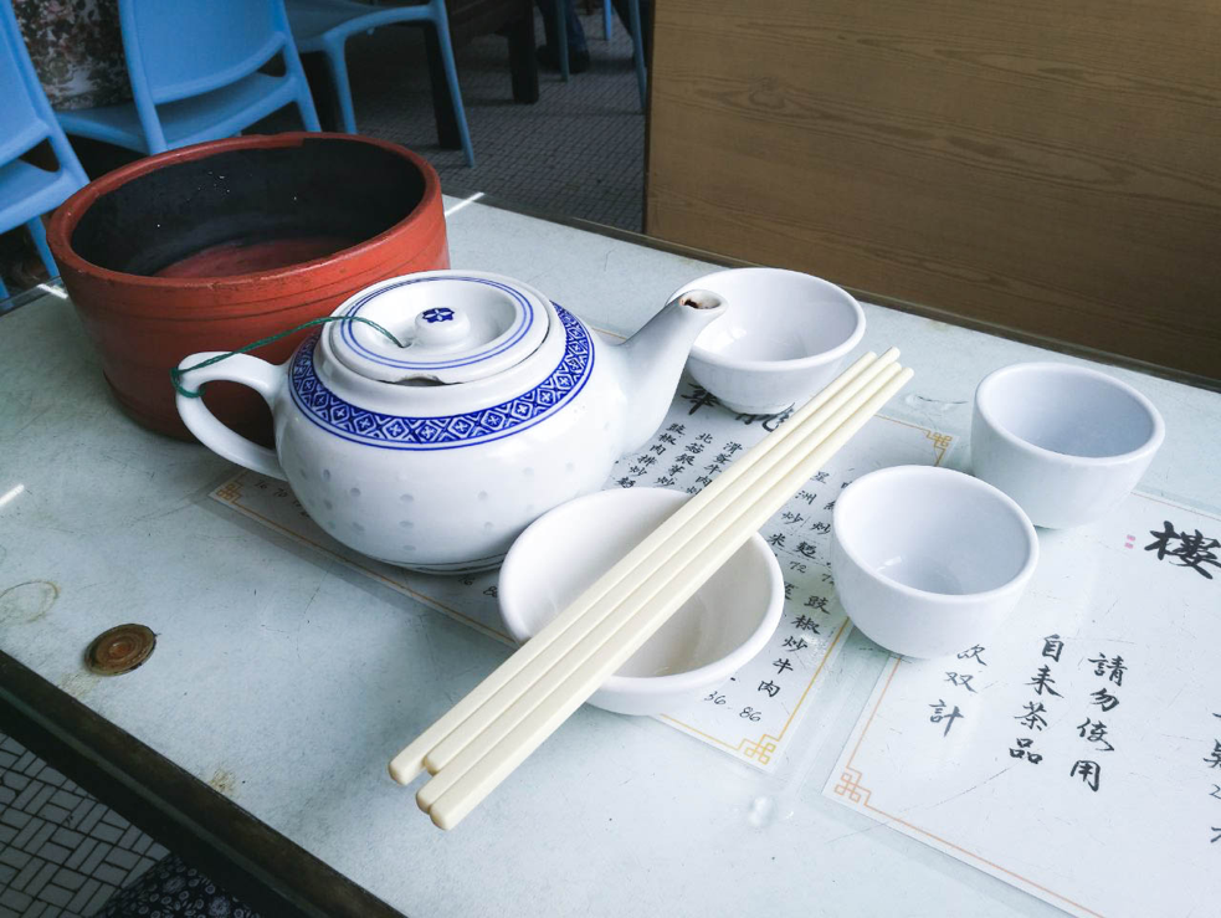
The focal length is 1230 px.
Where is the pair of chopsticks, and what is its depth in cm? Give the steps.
Pixel: (632, 601)
Opposite edges: (416, 799), (897, 355)
Size in the image = √((897 − 416)² + (799 − 355)²) = 655 px
Real size ≈ 22.7 cm
Distance from the camera = focal length × real size / size in the image = 1230 × 22.7 / 655 = 42.6 cm
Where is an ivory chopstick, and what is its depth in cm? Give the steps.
Pixel: (614, 579)
Opposite edges: (390, 773), (893, 348)
Size in the image = √((893 − 390)² + (773 − 348)²) = 659 px
Real size ≈ 23.1 cm
Distance from the camera = focal length × real size / size in the image = 1230 × 23.1 / 659 = 43.1 cm
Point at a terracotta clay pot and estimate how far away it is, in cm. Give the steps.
Pixel: (237, 256)
Opposite edges: (81, 316), (435, 178)
Size in the image = √((435 − 81)² + (316 − 178)²) = 380 px
Real size ≈ 18.1 cm
Distance from the camera = focal length × real size / size in the image = 1230 × 18.1 / 380 = 58.6 cm
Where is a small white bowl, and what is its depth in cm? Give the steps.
Pixel: (681, 637)
Opposite edges: (514, 543), (763, 647)
Size in the image = √((763 − 514)² + (647 − 543)²) = 270 px
Real size ≈ 10.3 cm
Distance from the camera = focal length × real size / size in the image = 1230 × 10.3 / 270 = 46.9 cm
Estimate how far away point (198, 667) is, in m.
0.48
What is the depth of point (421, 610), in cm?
49.8
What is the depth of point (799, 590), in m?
0.50
